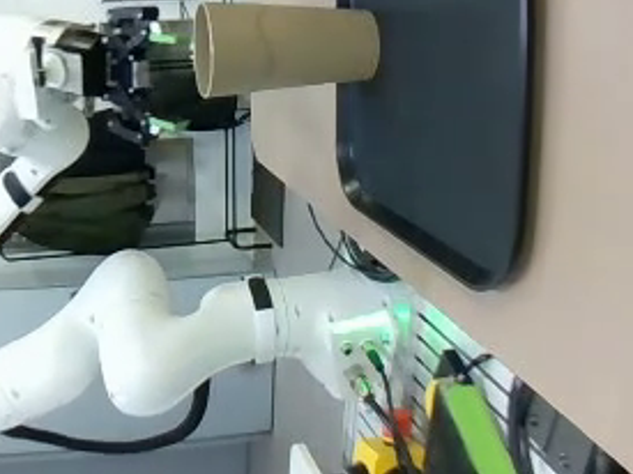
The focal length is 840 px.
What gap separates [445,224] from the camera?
0.668m

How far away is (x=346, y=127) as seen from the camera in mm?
850

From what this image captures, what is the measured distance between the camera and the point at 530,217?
55.9 cm

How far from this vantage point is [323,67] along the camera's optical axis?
71.2 centimetres

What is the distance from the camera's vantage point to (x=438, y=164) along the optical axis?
66.5 cm

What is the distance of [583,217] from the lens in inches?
19.94

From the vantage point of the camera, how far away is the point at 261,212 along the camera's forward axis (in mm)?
4484

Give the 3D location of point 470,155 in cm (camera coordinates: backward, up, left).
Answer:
(-61.6, 5.9, -11.5)

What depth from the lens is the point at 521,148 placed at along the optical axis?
0.541m

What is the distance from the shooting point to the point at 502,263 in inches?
22.96
